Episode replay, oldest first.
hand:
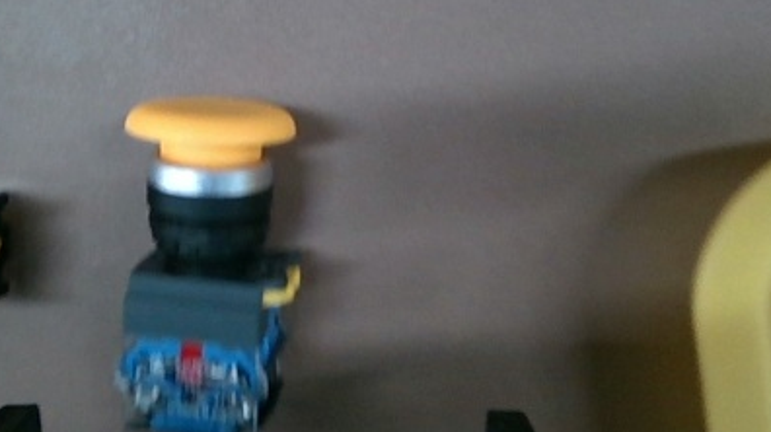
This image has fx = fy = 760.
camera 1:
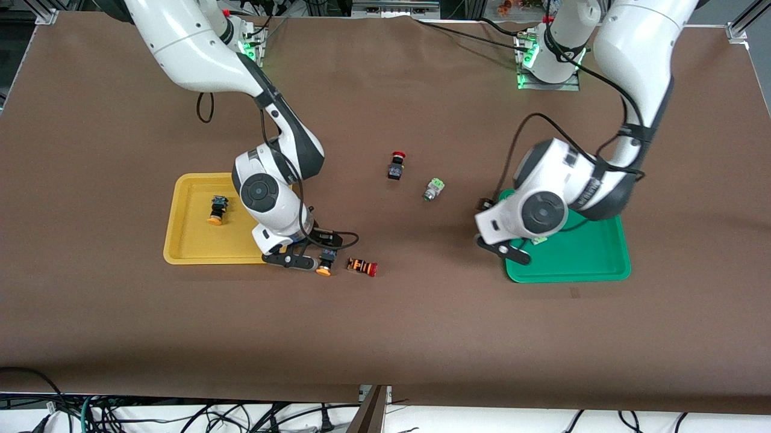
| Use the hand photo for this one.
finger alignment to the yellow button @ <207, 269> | Left by 1.6 cm; up by 3.2 cm |
